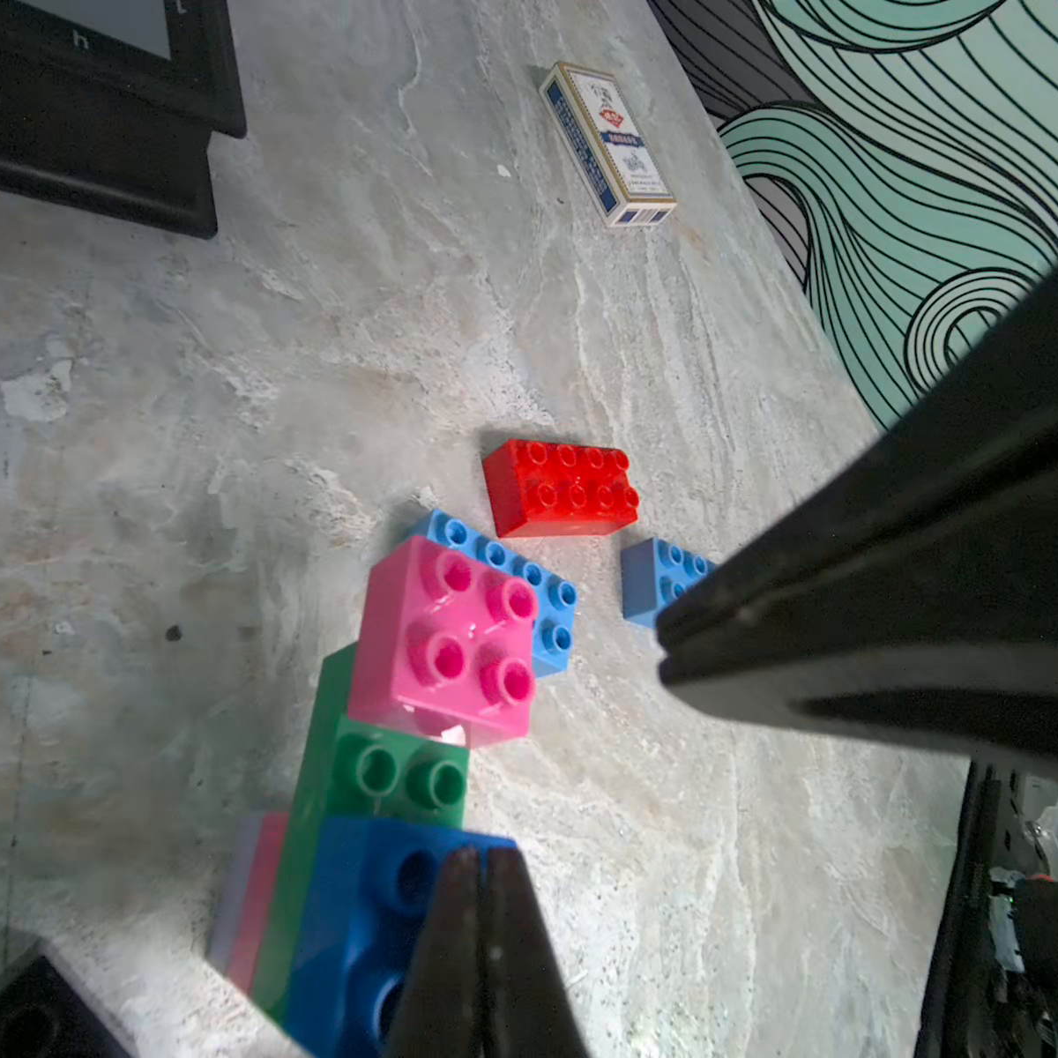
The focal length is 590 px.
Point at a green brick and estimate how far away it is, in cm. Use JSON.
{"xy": [368, 769], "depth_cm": 10.5}
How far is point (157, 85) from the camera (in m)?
0.159
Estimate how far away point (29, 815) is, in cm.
13.1
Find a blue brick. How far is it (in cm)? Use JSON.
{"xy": [380, 857], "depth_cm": 9.3}
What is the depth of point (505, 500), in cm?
22.7
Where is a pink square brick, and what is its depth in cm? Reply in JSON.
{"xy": [445, 681], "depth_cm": 10.2}
